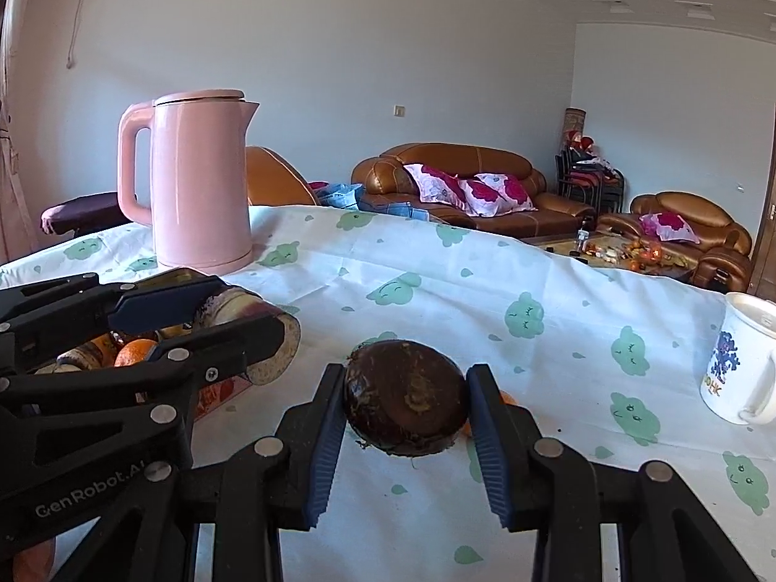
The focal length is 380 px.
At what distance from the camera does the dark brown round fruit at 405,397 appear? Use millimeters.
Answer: 103 mm
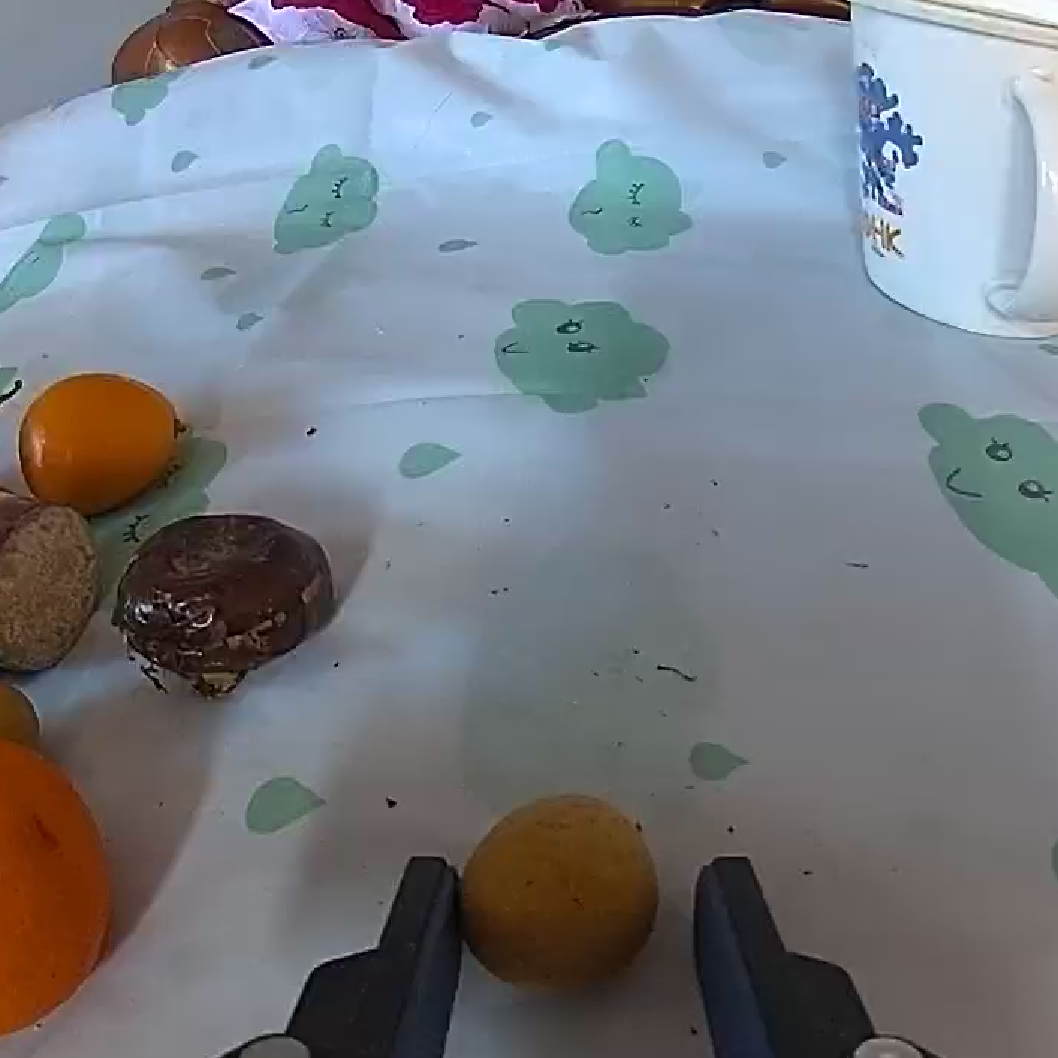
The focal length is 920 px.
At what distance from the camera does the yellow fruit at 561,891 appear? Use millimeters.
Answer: 110 mm
